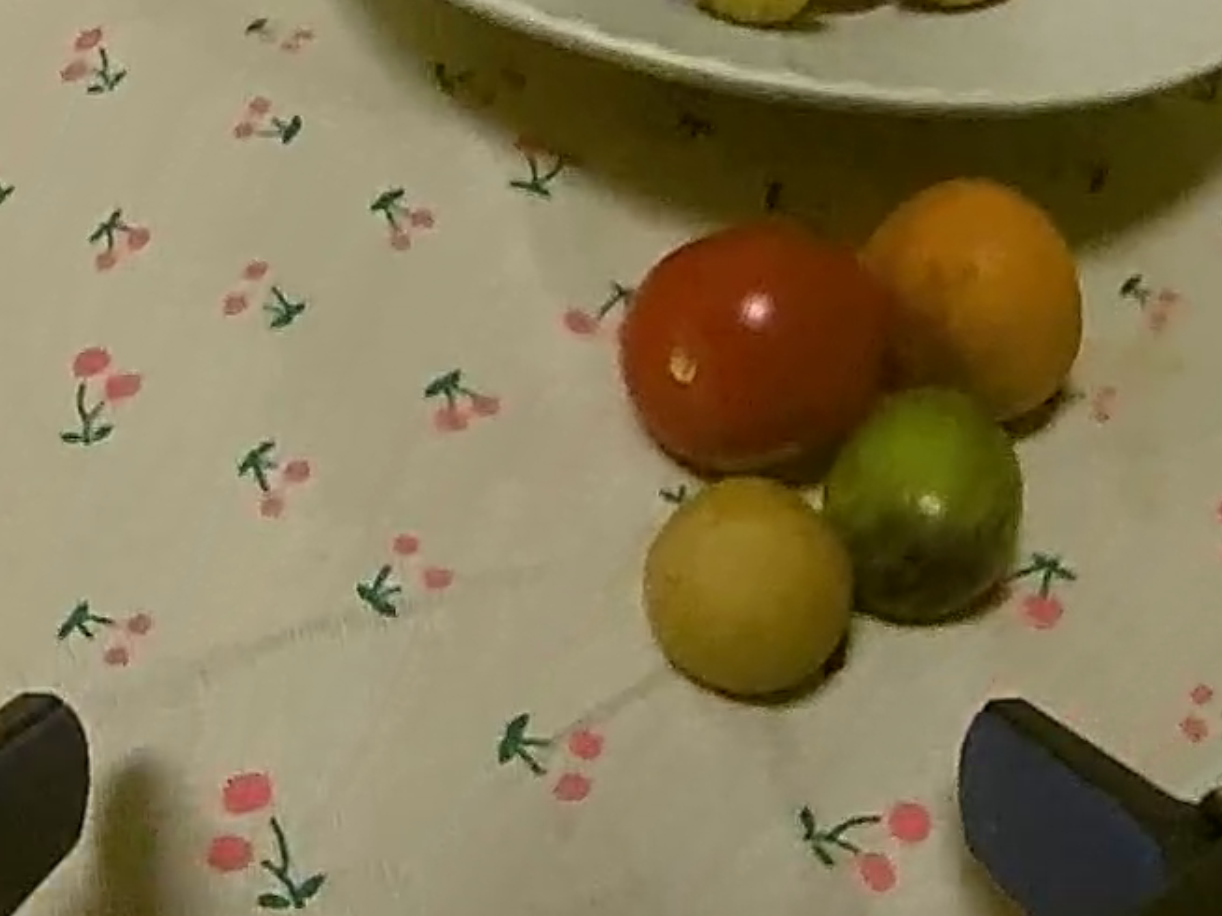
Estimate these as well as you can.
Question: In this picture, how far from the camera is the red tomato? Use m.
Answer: Depth: 0.183 m.

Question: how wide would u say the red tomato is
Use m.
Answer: I'd put it at 0.037 m.

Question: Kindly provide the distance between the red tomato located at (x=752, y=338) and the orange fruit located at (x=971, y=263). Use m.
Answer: Roughly 0.036 m in a straight line.

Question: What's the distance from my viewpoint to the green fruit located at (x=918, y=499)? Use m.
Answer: Close to 0.172 m.

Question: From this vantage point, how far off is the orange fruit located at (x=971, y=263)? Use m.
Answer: About 0.190 m.

